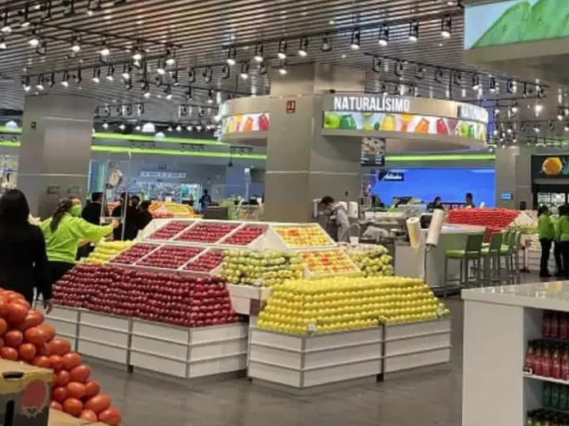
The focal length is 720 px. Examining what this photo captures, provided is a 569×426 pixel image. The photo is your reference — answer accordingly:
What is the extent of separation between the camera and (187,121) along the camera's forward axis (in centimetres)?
2642

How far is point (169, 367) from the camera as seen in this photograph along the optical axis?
6.39 metres

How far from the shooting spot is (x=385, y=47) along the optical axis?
470 inches

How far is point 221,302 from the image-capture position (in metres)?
6.64

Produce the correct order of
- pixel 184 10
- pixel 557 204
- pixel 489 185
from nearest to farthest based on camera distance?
1. pixel 184 10
2. pixel 557 204
3. pixel 489 185

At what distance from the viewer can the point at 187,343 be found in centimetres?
627

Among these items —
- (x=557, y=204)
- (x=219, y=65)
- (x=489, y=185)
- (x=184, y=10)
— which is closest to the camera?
(x=184, y=10)

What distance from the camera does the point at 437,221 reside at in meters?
11.8

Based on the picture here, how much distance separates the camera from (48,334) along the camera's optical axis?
9.80 ft

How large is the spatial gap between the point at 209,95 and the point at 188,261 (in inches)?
476

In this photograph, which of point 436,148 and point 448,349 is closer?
point 448,349

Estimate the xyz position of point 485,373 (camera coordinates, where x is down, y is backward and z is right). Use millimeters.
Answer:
(998, -4362, 1246)

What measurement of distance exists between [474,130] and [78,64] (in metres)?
8.12

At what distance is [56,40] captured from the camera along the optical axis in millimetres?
12575

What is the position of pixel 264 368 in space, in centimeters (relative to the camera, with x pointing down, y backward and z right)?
(136, -626, -17)

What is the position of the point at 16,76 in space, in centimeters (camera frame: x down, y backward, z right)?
(-312, -1688, -609)

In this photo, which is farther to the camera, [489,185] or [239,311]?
[489,185]

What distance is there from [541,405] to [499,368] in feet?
1.18

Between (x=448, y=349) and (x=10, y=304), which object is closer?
(x=10, y=304)

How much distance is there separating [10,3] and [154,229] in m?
4.30

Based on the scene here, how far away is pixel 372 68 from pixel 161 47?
3.82 m

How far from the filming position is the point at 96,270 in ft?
24.6

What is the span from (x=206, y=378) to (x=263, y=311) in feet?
2.48
